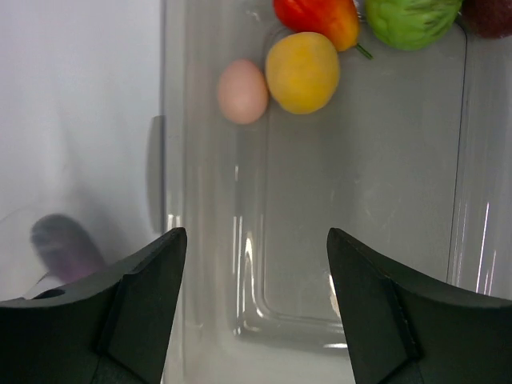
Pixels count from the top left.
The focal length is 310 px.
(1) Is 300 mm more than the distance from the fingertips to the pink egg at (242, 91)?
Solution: Yes.
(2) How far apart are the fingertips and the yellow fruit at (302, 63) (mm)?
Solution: About 155 mm.
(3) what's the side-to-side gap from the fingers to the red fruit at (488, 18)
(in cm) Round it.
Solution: 17 cm to the right.
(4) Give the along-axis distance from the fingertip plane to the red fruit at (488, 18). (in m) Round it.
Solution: About 0.17 m.
